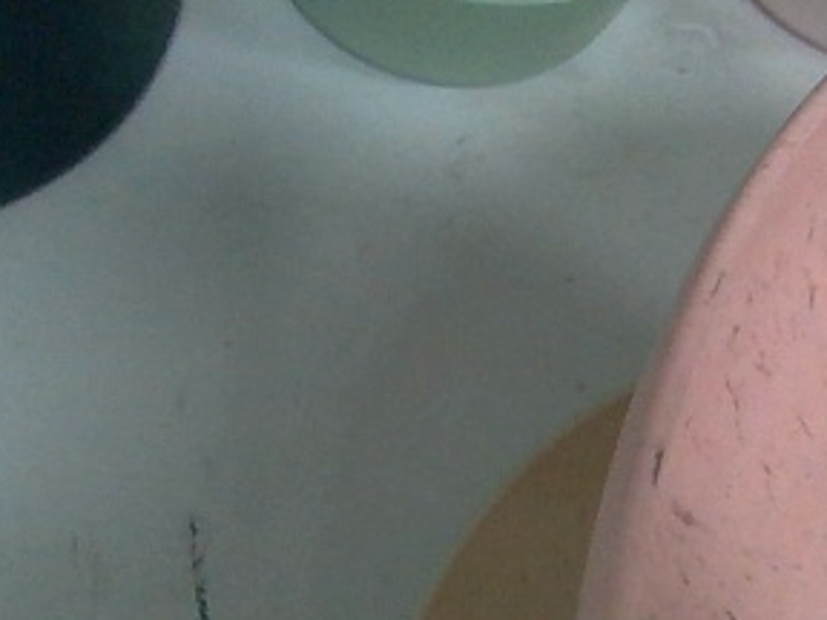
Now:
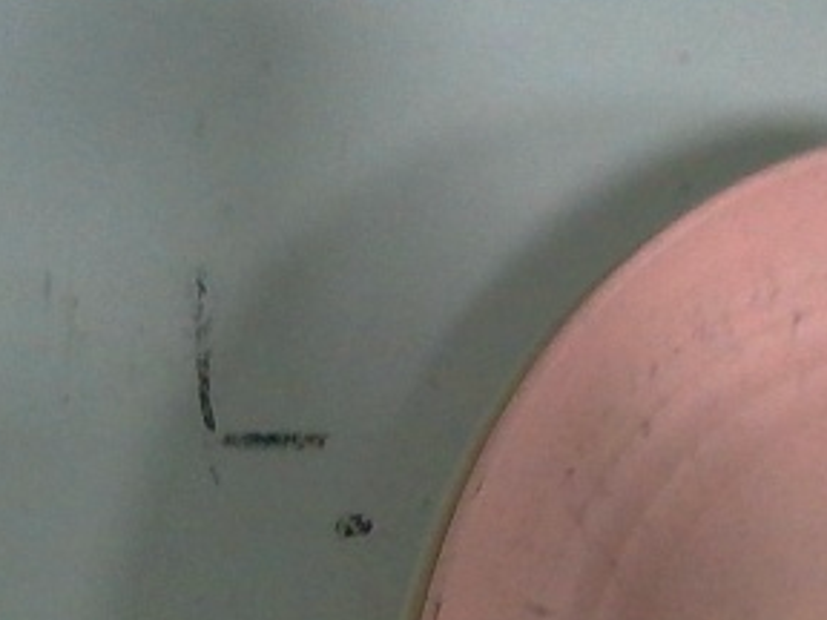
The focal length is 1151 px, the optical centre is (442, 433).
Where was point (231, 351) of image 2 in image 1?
[221, 577]
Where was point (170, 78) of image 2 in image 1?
[156, 365]
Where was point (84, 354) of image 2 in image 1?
[108, 595]
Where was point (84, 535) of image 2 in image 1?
out of view
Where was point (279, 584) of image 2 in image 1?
out of view
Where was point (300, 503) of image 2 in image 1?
out of view
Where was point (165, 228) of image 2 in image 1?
[161, 485]
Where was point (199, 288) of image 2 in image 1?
[192, 529]
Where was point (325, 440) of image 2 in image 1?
out of view
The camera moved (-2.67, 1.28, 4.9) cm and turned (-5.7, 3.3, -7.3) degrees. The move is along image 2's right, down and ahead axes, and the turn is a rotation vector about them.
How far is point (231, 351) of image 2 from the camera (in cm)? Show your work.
In image 1: (221, 577)
Lens distortion: small
Corrected for the turn = (221, 577) rotated by (5.7, -3.3, 7.3) degrees = (144, 430)
Parallax in x = 144 - 231 = -87 px
Pixels from centre = 144 - 442 = -298 px
Depth = (focal length · move right - pixels from centre · move ahead) / parallax = (1151 · (-2.67) - (-298) · 4.9) / (-87) = (-3073.17 - (-1460.2)) / (-87) = -1612.97 / (-87) = 18.5 cm
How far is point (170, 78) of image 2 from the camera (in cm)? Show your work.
In image 1: (156, 365)
Lens distortion: small
Corrected for the turn = (156, 365) rotated by (5.7, -3.3, 7.3) degrees = (99, 206)
Parallax in y = 206 - 78 = 128 px
Pixels from centre = 206 - 433 = -227 px
Depth = (focal length · move down - pixels from centre · move ahead) / parallax = (1151 · 1.28 - (-227) · 4.9) / 128 = (1473.28 - (-1112.3)) / 128 = 2585.58 / 128 = 20.2 cm
